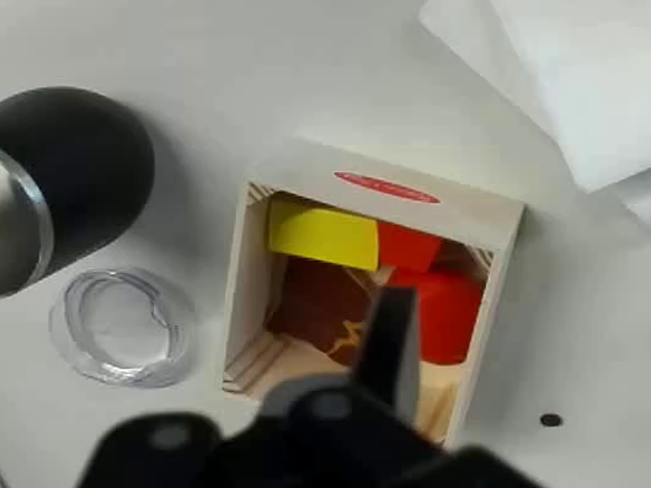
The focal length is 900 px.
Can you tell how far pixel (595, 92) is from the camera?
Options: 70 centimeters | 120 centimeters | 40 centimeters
40 centimeters
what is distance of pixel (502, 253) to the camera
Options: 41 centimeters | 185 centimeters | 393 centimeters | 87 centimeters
41 centimeters
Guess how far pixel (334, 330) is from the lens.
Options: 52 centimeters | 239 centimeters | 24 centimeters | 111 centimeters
52 centimeters
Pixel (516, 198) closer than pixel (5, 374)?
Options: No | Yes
Yes
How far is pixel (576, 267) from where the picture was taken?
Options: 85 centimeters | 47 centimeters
47 centimeters
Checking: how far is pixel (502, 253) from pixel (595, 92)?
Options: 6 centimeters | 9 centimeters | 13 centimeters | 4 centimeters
9 centimeters
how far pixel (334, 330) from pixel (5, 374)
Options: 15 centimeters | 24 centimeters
24 centimeters
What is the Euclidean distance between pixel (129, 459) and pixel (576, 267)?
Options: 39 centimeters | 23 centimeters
39 centimeters
